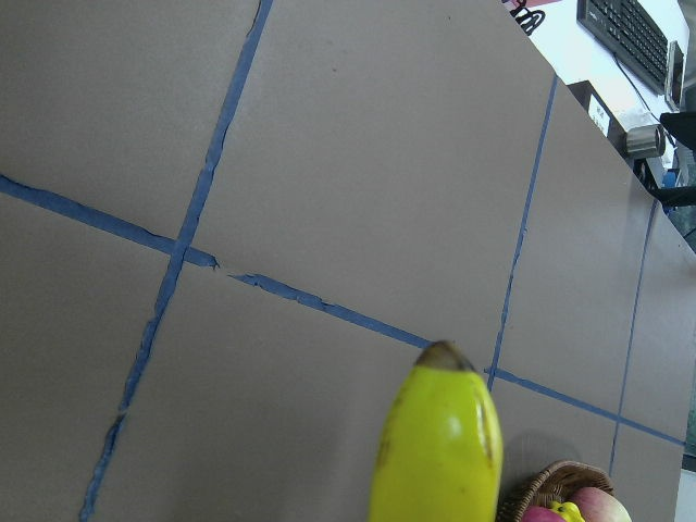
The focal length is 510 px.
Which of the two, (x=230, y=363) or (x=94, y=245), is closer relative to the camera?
(x=94, y=245)

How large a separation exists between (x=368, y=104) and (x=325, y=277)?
157 mm

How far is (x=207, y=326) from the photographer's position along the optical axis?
347 mm

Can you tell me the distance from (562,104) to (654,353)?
1.781 ft

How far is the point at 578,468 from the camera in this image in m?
0.639

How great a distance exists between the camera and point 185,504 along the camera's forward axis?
1.113ft

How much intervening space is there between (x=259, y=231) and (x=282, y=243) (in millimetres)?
22

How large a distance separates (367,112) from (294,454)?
29.1cm

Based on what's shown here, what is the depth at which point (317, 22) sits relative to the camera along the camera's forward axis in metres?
0.403

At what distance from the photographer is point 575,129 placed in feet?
2.330

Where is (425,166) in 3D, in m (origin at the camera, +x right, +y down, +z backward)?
(0.076, -0.095, -0.496)

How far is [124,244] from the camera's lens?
30.9 centimetres

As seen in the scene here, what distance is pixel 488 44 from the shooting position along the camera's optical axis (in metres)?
0.563

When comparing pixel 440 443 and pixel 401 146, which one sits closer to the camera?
pixel 440 443

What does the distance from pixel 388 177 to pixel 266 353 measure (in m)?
0.195

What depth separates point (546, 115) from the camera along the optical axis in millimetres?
653

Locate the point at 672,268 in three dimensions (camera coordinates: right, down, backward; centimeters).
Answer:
(64.6, 0.8, -100.6)

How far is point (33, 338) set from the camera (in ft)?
0.912

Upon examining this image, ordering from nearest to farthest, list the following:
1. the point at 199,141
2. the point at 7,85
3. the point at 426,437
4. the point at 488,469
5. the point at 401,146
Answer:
1. the point at 426,437
2. the point at 488,469
3. the point at 7,85
4. the point at 199,141
5. the point at 401,146

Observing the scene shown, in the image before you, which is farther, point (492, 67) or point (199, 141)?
point (492, 67)

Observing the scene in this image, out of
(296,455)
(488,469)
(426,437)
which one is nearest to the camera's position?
(426,437)

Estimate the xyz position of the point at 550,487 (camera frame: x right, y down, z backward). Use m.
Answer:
(0.258, 0.286, -0.645)

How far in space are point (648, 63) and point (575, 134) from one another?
608 millimetres
